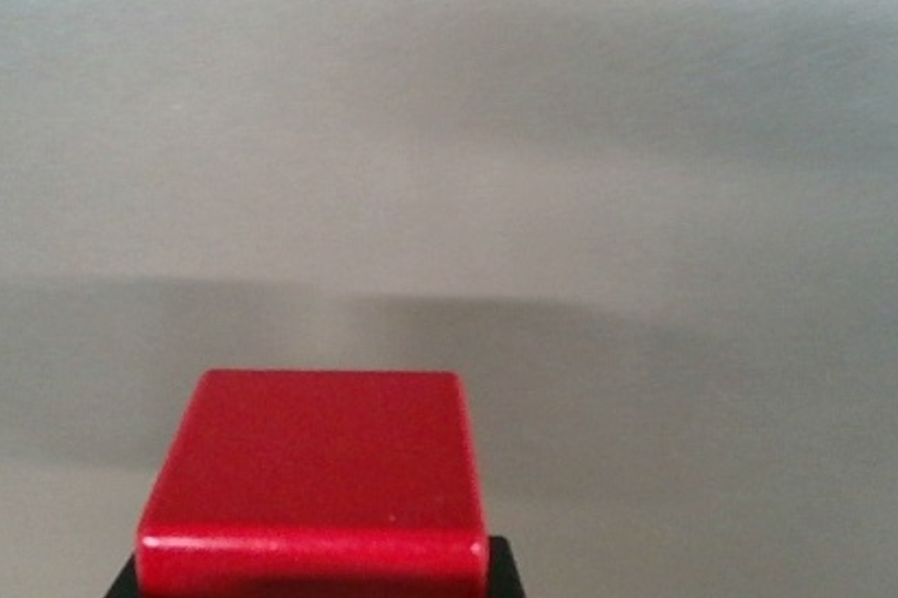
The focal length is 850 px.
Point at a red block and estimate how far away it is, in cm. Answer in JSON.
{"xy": [311, 555], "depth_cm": 11.8}
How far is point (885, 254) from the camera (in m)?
0.214
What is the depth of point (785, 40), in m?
0.197
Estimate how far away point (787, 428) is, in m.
0.231
